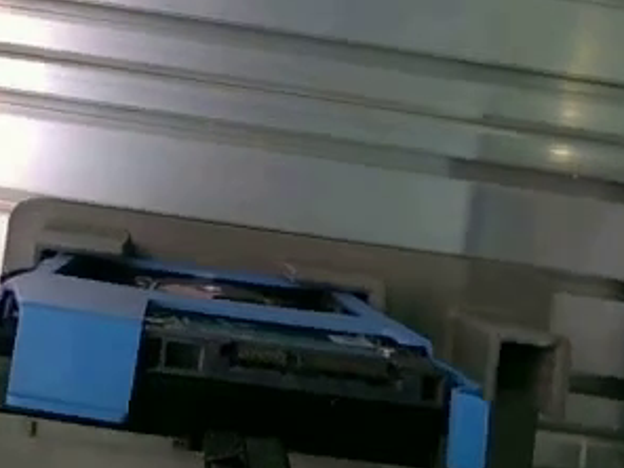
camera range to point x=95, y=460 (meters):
0.324
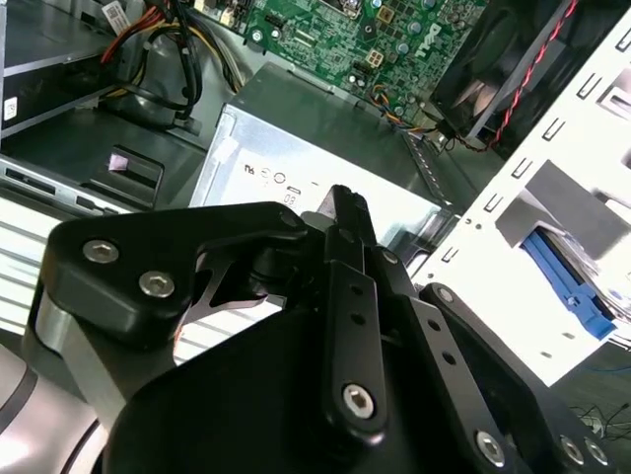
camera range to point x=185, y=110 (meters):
0.346
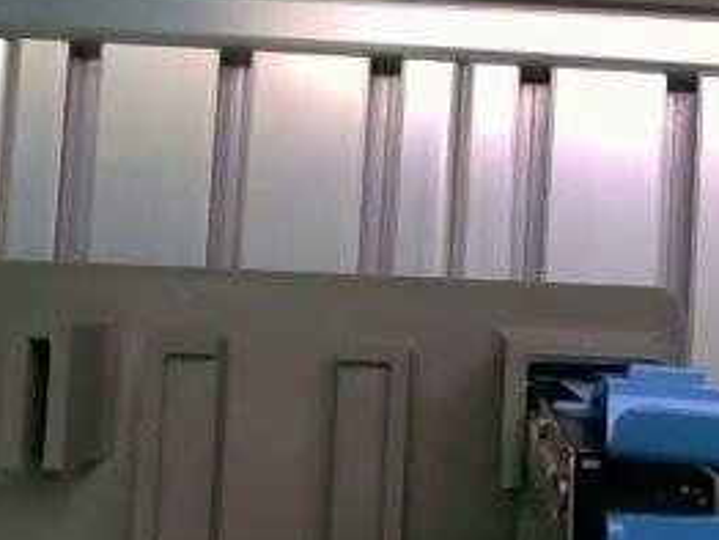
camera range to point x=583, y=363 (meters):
0.259
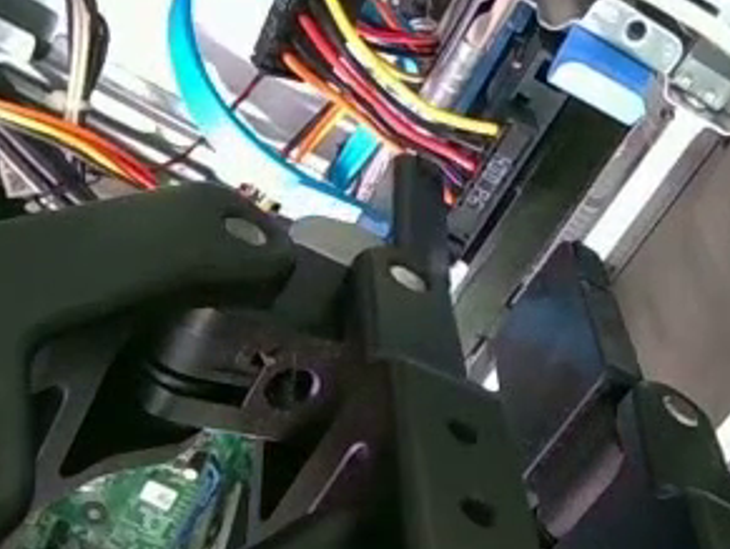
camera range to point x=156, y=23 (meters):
0.334
